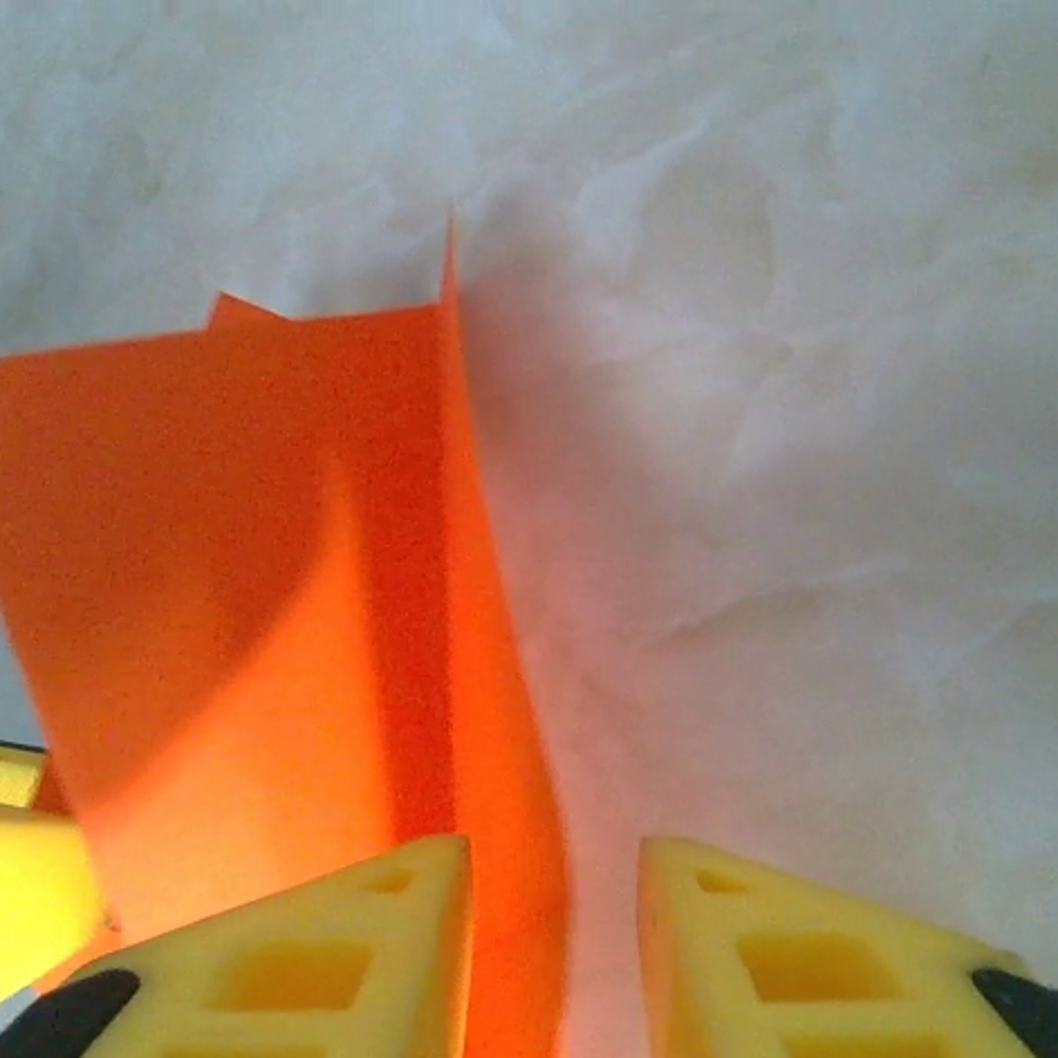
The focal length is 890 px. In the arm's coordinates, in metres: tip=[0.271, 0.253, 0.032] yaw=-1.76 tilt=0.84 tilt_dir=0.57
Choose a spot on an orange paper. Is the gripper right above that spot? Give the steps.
Orange paper: pixel (310, 516)
Spot straight below the gripper: (672, 841)
Error right in the image ≈ -0.040 m
Error up in the image ≈ 0.042 m
Image right, in the arm's axes = (cos(yaw), sin(yaw)) = (cos(-1.76), sin(-1.76)) = (-0.188, -0.982)
Image up, in the arm's axes = (-sin(yaw), cos(yaw)) = (0.982, -0.188)
Move = error right × image right + error up × image up = -0.040 × (-0.188, -0.982) + 0.042 × (0.982, -0.188) = (0.049, 0.031) m
New position = tip + move = (0.271, 0.253) + (0.049, 0.031) = (0.320, 0.284) m
Distance to move = √(0.049² + 0.031²) = 0.058 m
Lined up (within 0.02 m)? 0.058 ≥ 0.02, so no
